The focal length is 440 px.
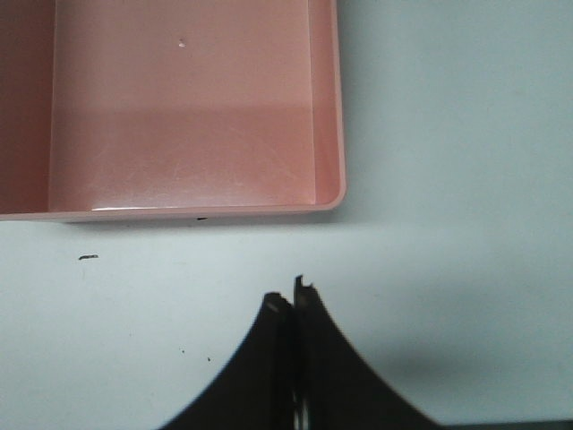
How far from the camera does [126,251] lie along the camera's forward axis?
1.186 ft

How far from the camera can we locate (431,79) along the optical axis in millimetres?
385

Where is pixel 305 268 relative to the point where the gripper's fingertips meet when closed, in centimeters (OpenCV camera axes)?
(1.5, 2.0, 24.5)

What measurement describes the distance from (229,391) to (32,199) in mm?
324

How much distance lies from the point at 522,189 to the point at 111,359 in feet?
1.19

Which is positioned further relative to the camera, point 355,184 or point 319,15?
point 355,184

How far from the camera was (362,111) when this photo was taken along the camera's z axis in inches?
14.96

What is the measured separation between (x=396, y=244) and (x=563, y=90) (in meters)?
0.20

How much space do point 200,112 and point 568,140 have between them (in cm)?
31.4

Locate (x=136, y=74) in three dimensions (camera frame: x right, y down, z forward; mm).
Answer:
(-125, -110, 377)

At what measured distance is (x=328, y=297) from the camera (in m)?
0.36

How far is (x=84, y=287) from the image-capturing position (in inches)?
14.07

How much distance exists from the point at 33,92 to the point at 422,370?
374mm

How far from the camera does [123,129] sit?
1.215 ft

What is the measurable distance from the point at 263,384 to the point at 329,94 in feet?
0.80

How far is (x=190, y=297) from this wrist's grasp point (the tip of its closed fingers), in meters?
0.26

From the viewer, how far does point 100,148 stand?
367 mm

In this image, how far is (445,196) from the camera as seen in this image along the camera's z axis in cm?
37.1

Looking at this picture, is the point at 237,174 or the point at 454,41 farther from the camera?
the point at 454,41

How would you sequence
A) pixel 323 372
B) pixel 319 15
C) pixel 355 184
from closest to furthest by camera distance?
pixel 323 372 → pixel 319 15 → pixel 355 184

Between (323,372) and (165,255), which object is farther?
(165,255)

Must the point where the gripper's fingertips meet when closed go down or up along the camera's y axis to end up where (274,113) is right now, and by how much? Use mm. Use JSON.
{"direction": "up", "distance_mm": 109}

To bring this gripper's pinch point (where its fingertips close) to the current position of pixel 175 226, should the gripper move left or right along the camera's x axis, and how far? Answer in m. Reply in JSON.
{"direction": "left", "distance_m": 0.092}

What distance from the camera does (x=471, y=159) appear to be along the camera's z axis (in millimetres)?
375

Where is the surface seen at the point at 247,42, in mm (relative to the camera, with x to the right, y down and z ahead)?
(-31, -140, 383)

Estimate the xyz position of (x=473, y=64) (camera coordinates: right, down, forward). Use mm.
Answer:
(165, -122, 387)

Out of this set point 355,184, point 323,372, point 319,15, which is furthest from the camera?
point 355,184
